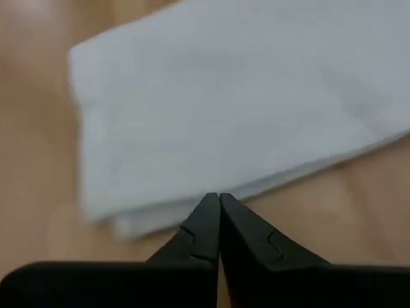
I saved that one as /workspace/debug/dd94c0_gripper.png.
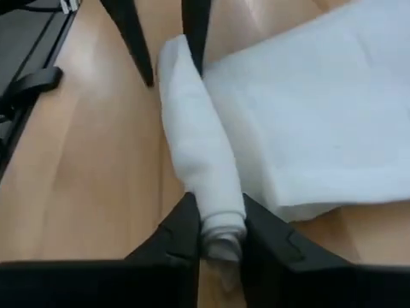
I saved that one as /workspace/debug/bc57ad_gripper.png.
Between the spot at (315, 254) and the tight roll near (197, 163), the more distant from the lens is the tight roll near (197, 163).
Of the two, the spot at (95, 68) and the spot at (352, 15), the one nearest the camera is the spot at (352, 15).
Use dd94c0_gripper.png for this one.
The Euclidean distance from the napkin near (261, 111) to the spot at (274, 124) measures 0.9 centimeters.
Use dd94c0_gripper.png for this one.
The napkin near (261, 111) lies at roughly 13.2 centimeters from the camera.
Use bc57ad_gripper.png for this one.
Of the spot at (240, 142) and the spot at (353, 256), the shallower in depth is the spot at (353, 256).
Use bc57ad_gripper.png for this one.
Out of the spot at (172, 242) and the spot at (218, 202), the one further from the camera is the spot at (218, 202).
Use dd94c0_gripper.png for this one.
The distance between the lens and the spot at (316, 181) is 11.7 centimeters.
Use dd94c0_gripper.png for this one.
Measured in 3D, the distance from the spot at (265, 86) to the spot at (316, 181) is 5.1 centimeters.
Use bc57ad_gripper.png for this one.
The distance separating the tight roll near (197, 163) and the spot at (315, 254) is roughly 5.0 centimeters.
